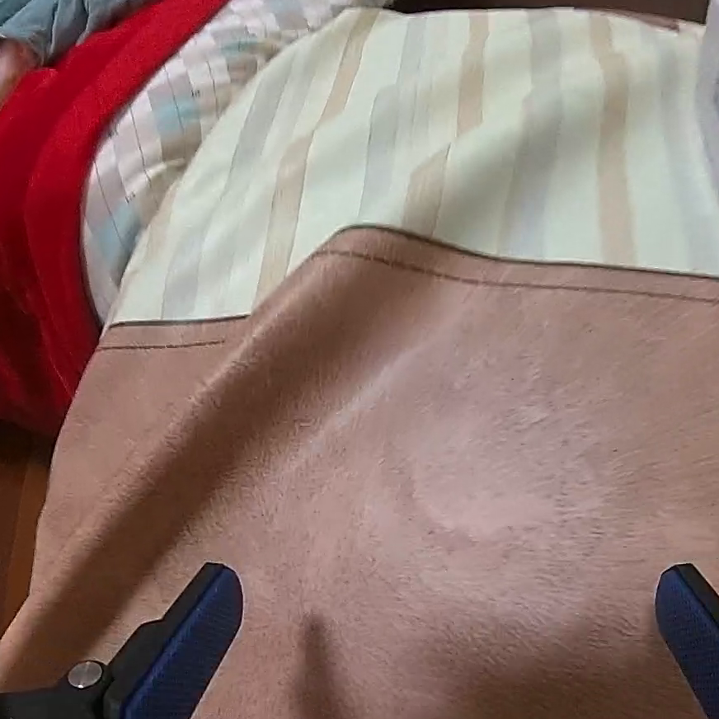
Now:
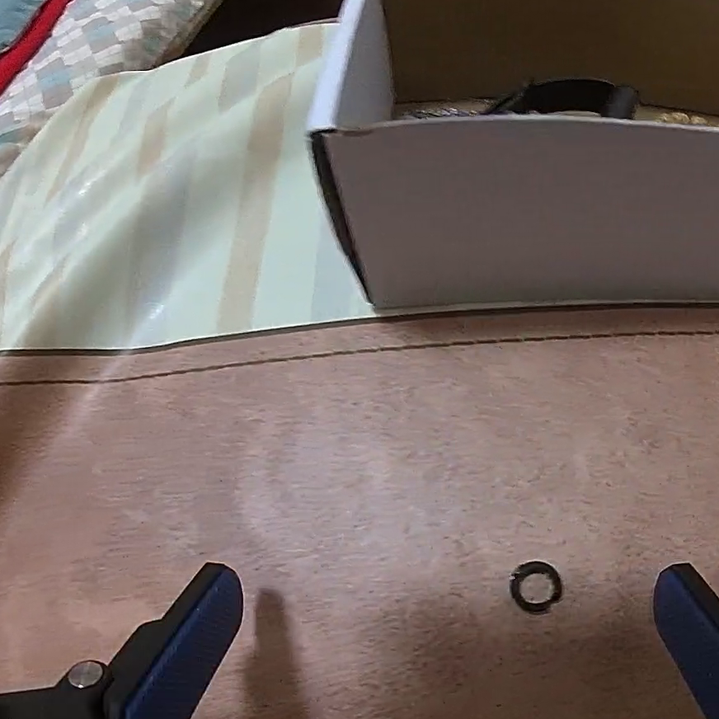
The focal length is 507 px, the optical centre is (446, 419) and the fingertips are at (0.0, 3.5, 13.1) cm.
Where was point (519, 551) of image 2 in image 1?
out of view
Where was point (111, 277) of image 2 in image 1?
[491, 185]
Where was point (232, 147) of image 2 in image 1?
[591, 103]
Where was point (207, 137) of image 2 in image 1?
[566, 87]
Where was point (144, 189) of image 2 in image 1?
[522, 114]
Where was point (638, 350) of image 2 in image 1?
out of view
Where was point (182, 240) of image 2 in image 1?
[554, 172]
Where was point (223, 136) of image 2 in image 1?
[581, 91]
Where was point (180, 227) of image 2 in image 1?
[553, 159]
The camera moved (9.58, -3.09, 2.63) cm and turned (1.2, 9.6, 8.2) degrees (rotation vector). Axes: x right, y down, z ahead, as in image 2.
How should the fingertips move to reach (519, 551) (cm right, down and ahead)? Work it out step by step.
Same point in image 1: out of view, so can't triangulate
Depth by eye ~ 12.6 cm
Right of the camera = (x - centre x) * depth / focal length = (519 - 446) * 12.6 / 507 = 1.8 cm
Down from the camera = (y - centre y) * depth / focal length = (551 - 419) * 12.6 / 507 = 3.3 cm
Offset = (right, down, depth) - fingertips = (1.8, 3.3, 12.6) - (0.0, 3.5, 13.1) = (1.8, -0.2, -0.5) cm
Between the fingers? yes
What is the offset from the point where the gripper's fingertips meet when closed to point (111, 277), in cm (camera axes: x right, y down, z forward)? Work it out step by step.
Same point in image 1: (491, 185)
Lens distortion: too large to triangulate
Depth by eye ~ 14.9 cm
Right of the camera ~ -12.1 cm
Down from the camera ~ -5.1 cm
Offset = (right, down, depth) - fingertips = (-12.1, -5.1, 14.9) - (0.0, 3.5, 13.1) = (-12.1, -8.6, 1.8) cm
Between the fingers? no
